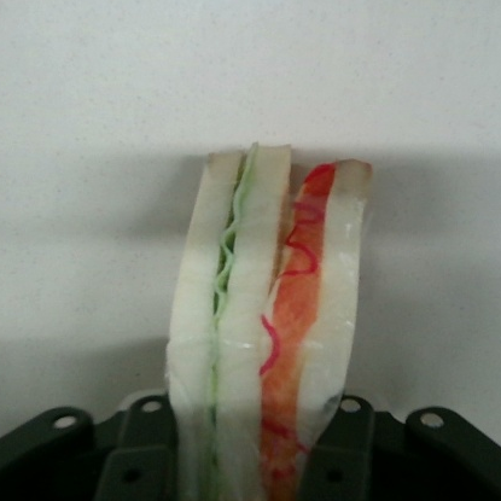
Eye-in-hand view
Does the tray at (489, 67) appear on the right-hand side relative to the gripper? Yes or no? Yes.
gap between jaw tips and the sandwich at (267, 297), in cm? The distance separating the sandwich at (267, 297) from the fingertips is 5.5 cm.
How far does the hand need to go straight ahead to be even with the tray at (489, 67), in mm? Looking down the gripper's axis, the fingertips are behind the tray at (489, 67) by 9 mm.
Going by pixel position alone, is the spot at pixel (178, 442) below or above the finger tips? In the frame, the spot at pixel (178, 442) is below the finger tips.
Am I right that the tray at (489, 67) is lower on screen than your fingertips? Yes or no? No.
